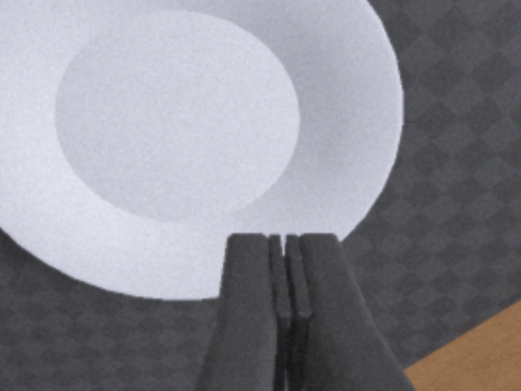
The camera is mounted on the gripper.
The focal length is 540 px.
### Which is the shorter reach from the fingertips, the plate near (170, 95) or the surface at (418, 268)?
plate near (170, 95)

